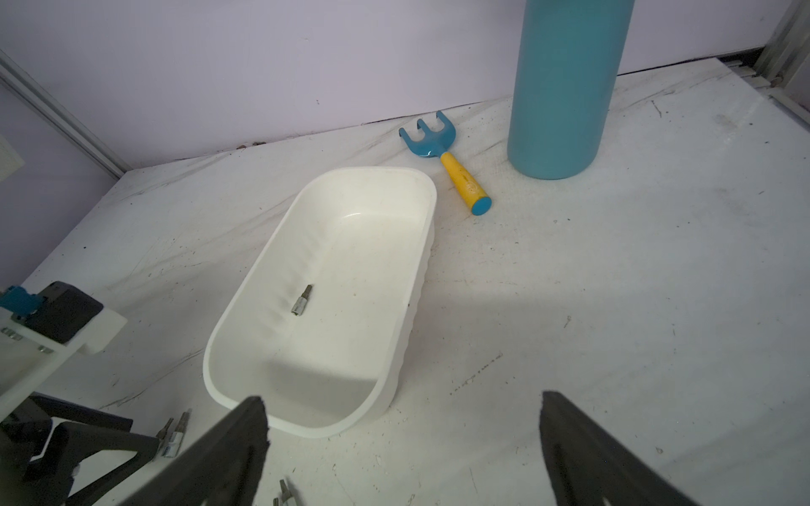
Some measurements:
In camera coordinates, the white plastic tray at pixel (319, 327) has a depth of 295 mm.
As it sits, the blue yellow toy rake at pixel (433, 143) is 26 mm tall.
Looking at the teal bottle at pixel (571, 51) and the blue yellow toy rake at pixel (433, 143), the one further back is the blue yellow toy rake.
